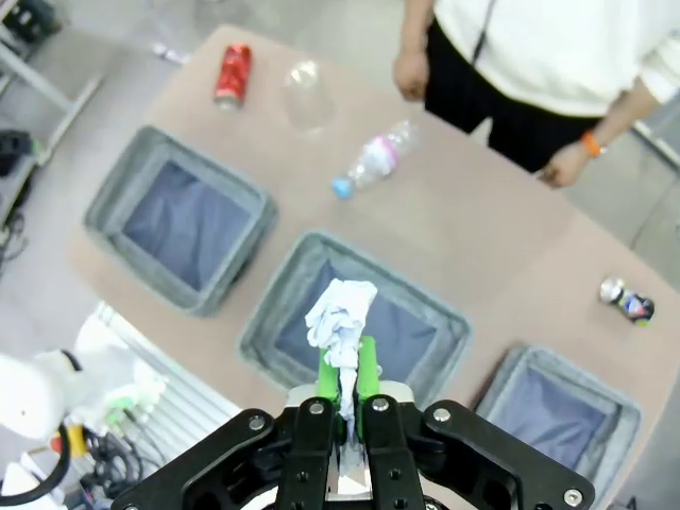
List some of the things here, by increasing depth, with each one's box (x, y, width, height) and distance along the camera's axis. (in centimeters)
- gray fabric bin: [477, 346, 165, 154], 56.2 cm
- orange wristband: [581, 131, 24, 26], 58.3 cm
- gray fabric bin: [240, 233, 232, 173], 58.7 cm
- clear plastic bottle: [333, 120, 85, 80], 59.0 cm
- red soda can: [214, 45, 38, 63], 63.5 cm
- clear plastic cup: [283, 61, 53, 71], 63.6 cm
- gray fabric bin: [84, 126, 191, 190], 63.7 cm

